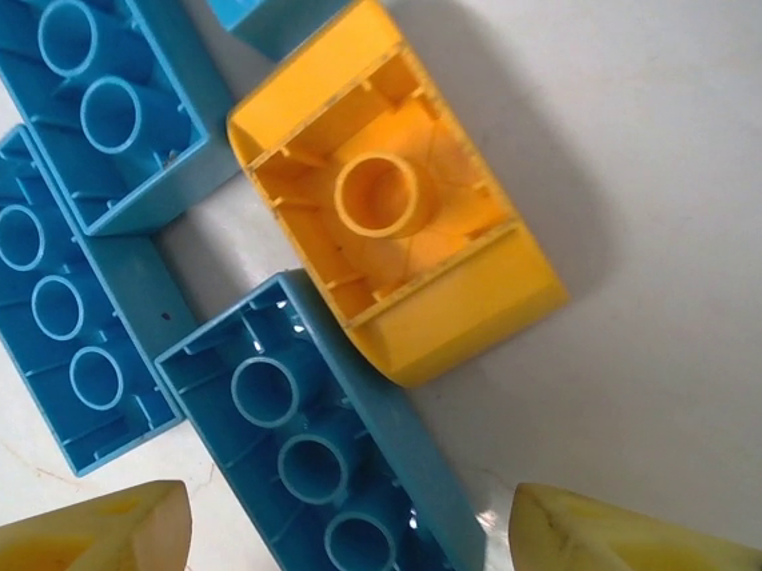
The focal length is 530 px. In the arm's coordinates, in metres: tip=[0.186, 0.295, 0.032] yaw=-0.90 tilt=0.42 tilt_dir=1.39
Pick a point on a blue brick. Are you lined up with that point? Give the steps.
Blue brick: pixel (326, 454)
Where the gripper would land: (350, 507)
Error right in the picture ≈ -0.005 m
Error up in the picture ≈ 0.008 m
Picture right, in the arm's axes = (cos(yaw), sin(yaw)) = (cos(-0.90), sin(-0.90)) = (0.622, -0.783)
Picture up, in the arm's axes = (-sin(yaw), cos(yaw)) = (0.783, 0.622)
Move = error right × picture right + error up × picture up = -0.005 × (0.622, -0.783) + 0.008 × (0.783, 0.622) = (0.003, 0.009) m
Target = tip + move = (0.186, 0.295) + (0.003, 0.009) = (0.189, 0.304) m
Distance to move = √(0.003² + 0.009²) = 0.009 m
Lined up (within 0.02 m)? 0.009 < 0.02, so yes
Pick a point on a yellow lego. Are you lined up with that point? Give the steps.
Yellow lego: pixel (421, 256)
Where the gripper would land: (350, 507)
Error right in the picture ≈ 0.010 m
Error up in the picture ≈ 0.045 m
Picture right, in the arm's axes = (cos(yaw), sin(yaw)) = (cos(-0.90), sin(-0.90)) = (0.622, -0.783)
Picture up, in the arm's axes = (-sin(yaw), cos(yaw)) = (0.783, 0.622)
Move = error right × picture right + error up × picture up = 0.010 × (0.622, -0.783) + 0.045 × (0.783, 0.622) = (0.041, 0.020) m
Target = tip + move = (0.186, 0.295) + (0.041, 0.020) = (0.227, 0.315) m
Distance to move = √(0.041² + 0.020²) = 0.046 m
Lined up (within 0.02 m)? 0.046 ≥ 0.02, so no
